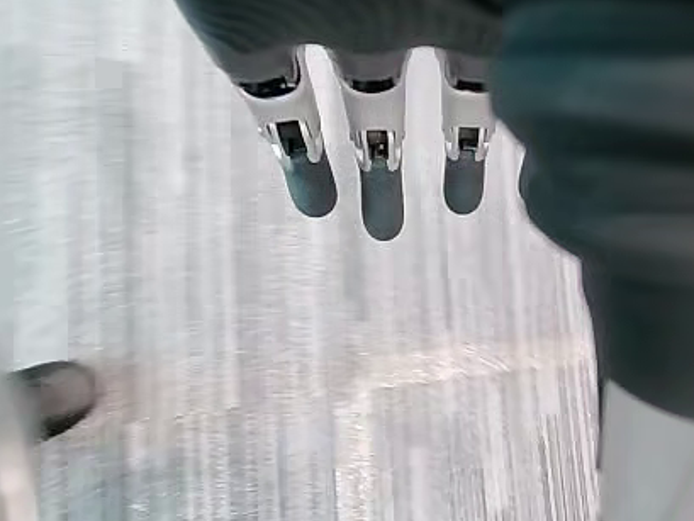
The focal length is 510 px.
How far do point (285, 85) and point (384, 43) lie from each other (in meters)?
0.049

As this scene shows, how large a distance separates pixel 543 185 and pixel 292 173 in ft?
0.384

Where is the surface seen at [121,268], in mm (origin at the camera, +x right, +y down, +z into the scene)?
(-206, 9, 507)

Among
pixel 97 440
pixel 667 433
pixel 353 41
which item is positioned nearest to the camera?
pixel 667 433

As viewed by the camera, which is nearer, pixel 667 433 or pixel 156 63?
pixel 667 433

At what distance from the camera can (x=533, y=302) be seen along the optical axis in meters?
0.621

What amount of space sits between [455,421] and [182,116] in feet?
1.418

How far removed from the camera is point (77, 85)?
0.527 meters

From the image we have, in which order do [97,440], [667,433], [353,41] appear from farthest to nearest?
[97,440], [353,41], [667,433]

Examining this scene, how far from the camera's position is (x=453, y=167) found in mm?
163

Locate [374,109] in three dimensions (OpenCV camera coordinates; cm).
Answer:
(0.9, -4.4, 15.3)

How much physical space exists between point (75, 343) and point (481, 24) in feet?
1.644

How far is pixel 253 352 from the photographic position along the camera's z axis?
52.1 cm

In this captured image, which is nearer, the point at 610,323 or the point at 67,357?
the point at 610,323

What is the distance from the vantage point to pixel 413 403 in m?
0.553

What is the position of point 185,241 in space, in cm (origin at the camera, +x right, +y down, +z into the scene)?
(-15.4, -1.7, 52.4)

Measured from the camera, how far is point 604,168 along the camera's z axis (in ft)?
0.166

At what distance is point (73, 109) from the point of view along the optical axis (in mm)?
523

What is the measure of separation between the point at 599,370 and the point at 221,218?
0.499 meters

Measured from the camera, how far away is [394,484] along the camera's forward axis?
535 mm

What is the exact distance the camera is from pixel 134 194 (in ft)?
1.712

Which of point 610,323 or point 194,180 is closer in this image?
point 610,323

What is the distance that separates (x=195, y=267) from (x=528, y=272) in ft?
1.276
